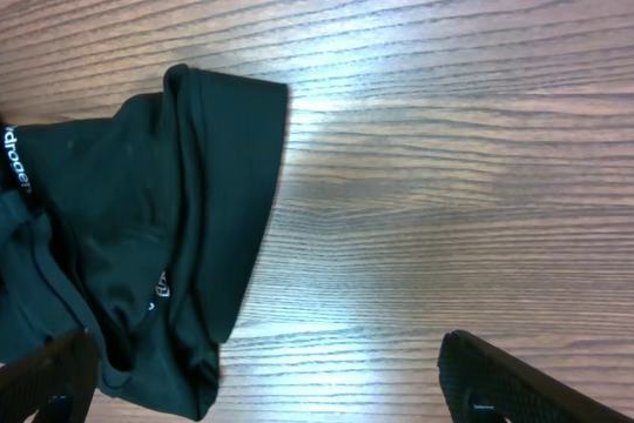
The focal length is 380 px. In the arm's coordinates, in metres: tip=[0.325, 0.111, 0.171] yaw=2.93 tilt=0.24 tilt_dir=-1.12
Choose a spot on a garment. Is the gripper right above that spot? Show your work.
Garment: pixel (81, 223)
Where the gripper would land: (307, 199)
Error right in the image ≈ -0.175 m
Error up in the image ≈ -0.026 m
Image right, in the arm's axes = (cos(yaw), sin(yaw)) = (cos(2.93), sin(2.93)) = (-0.978, 0.210)
Image up, in the arm's axes = (-sin(yaw), cos(yaw)) = (-0.210, -0.978)
Move = error right × image right + error up × image up = -0.175 × (-0.978, 0.210) + (-0.026) × (-0.210, -0.978) = (0.177, -0.011) m
Goal = tip + move = (0.325, 0.111) + (0.177, -0.011) = (0.502, 0.100) m
Length of the move = √(0.177² + (-0.011)²) = 0.177 m
Lined up (within 0.02 m)? 0.177 ≥ 0.02, so no
